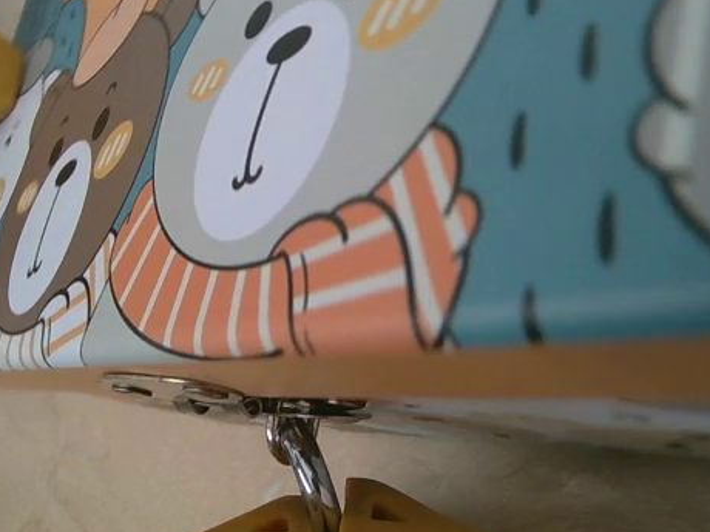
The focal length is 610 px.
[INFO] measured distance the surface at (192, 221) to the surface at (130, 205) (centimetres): 1.5
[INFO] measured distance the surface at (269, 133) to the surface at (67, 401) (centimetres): 20.3
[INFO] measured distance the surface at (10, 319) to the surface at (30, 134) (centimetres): 4.1
